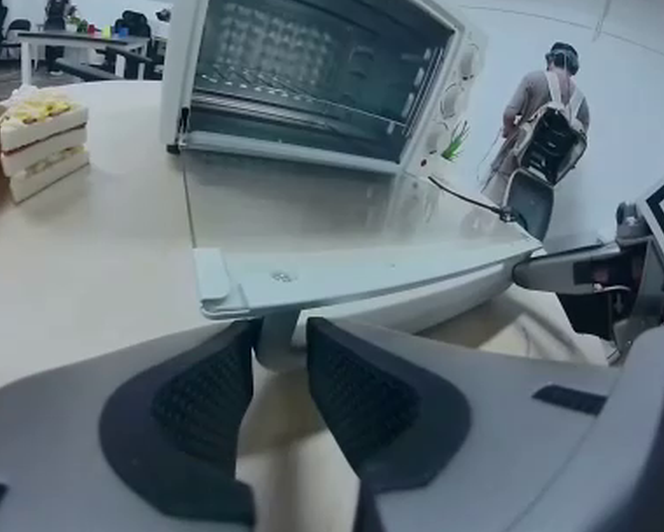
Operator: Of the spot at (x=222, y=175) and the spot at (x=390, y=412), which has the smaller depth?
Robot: The spot at (x=390, y=412).
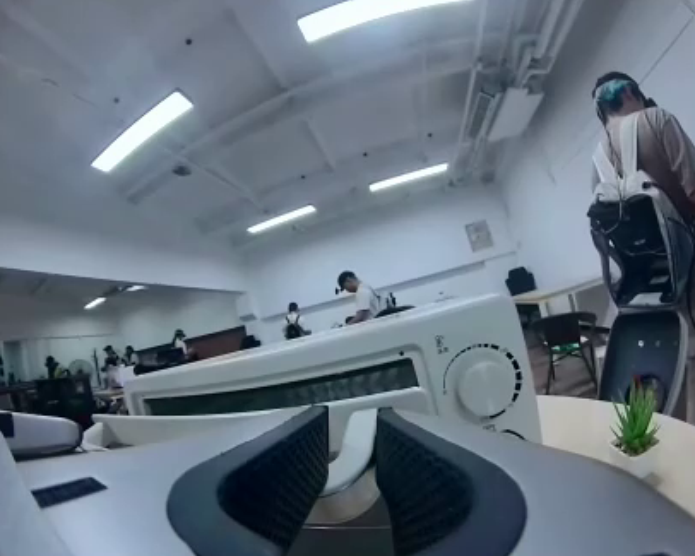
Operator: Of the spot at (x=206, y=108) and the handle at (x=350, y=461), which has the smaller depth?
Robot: The handle at (x=350, y=461).
